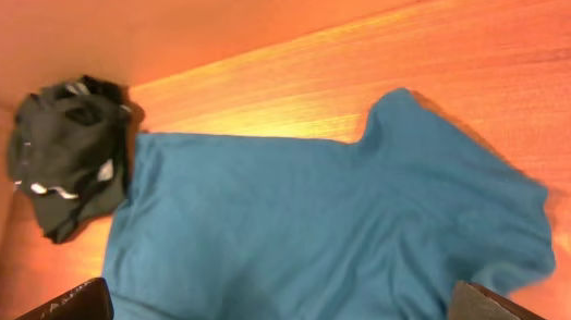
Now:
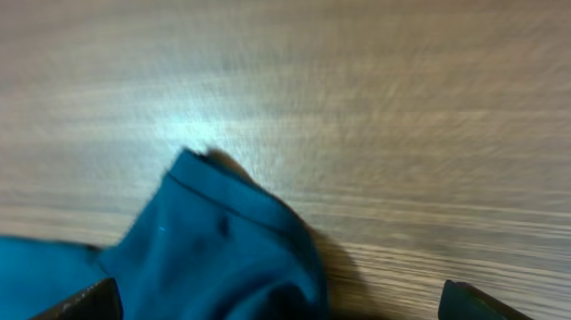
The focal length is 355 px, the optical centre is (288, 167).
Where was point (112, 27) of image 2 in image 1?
[296, 95]
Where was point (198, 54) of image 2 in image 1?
[344, 104]
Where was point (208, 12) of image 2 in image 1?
[350, 86]
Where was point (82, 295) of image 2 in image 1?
on the gripper
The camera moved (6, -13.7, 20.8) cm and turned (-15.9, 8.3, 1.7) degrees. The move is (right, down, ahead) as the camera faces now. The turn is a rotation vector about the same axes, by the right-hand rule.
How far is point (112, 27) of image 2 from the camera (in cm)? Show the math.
Match in image 1: (296, 95)
Lens distortion: small
Corrected for the turn = (296, 95) rotated by (15.9, -8.3, -1.7) degrees = (238, -17)
Parallax in x = 238 - 112 = 126 px
Pixels from centre = 238 - 288 = -50 px
Depth = (focal length * move right - pixels from centre * move ahead) / parallax = (355 * 6 - (-50) * 20.8) / 126 = (2130 - (-1040)) / 126 = 3170 / 126 = 25.2 cm
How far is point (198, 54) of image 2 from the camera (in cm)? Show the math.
Match in image 1: (344, 104)
Lens distortion: small
Corrected for the turn = (344, 104) rotated by (15.9, -8.3, -1.7) degrees = (291, -5)
Parallax in x = 291 - 198 = 93 px
Pixels from centre = 291 - 288 = 3 px
Depth = (focal length * move right - pixels from centre * move ahead) / parallax = (355 * 6 - 3 * 20.8) / 93 = (2130 - 62.4) / 93 = 2067.6 / 93 = 22.2 cm
